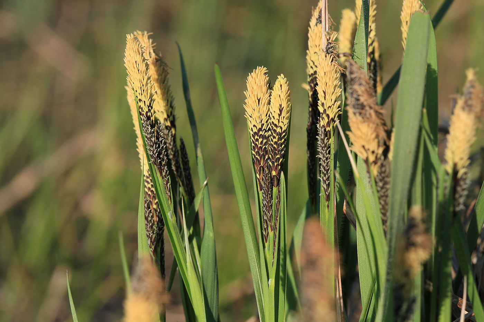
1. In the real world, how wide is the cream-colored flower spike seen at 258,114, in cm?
0.4 cm
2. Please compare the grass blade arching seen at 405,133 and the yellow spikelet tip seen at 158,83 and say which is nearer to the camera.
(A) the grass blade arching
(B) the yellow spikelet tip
A
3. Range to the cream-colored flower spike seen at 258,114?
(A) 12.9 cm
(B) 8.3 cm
B
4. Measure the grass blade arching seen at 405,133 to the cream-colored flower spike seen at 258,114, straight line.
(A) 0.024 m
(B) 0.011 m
A
